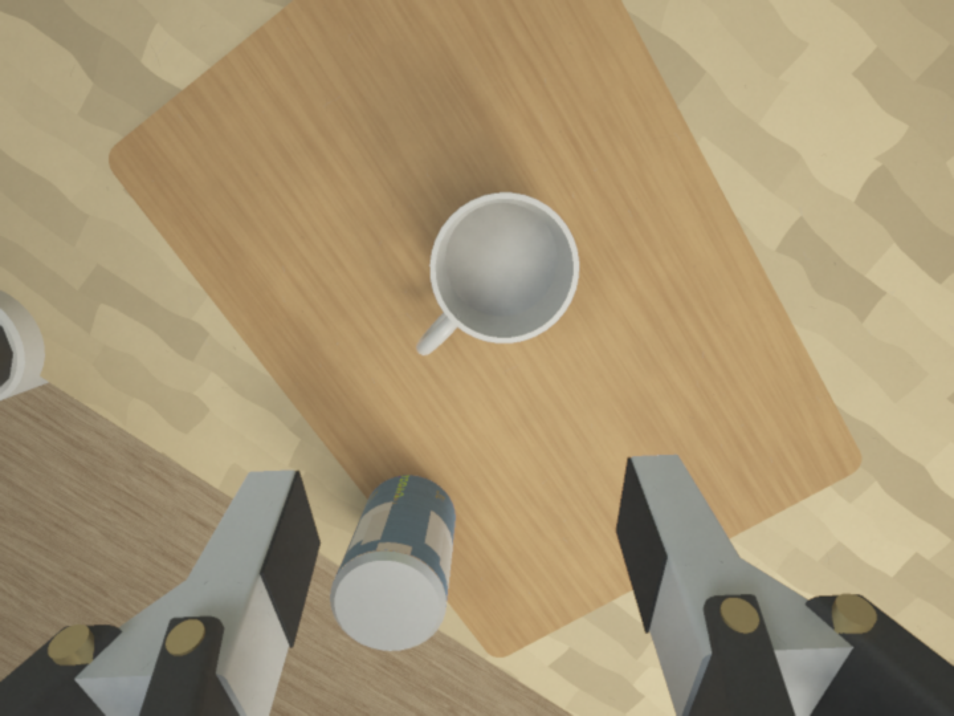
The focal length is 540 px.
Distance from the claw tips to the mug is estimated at 29.9 cm.
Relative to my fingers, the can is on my left.
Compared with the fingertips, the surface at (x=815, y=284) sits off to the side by 25.5 cm right.
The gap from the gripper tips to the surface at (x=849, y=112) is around 41.1 cm.
